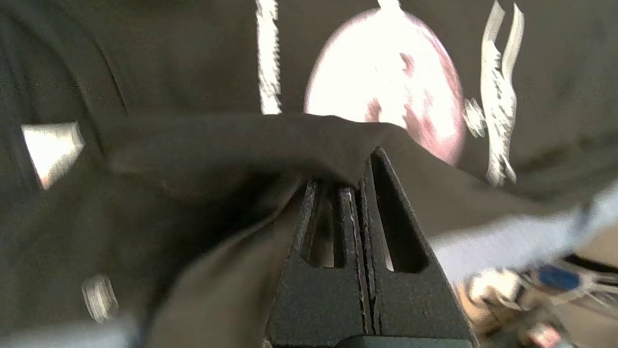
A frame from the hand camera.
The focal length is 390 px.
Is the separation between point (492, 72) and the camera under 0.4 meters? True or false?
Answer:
True.
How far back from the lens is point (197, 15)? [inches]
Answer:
Around 7.1 inches.
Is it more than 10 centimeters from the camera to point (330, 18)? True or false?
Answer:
True.
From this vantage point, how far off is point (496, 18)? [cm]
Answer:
Around 28.9 centimeters.
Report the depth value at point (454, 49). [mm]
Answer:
Around 270 millimeters.
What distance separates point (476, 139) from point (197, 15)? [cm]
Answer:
Around 22.2 centimeters.
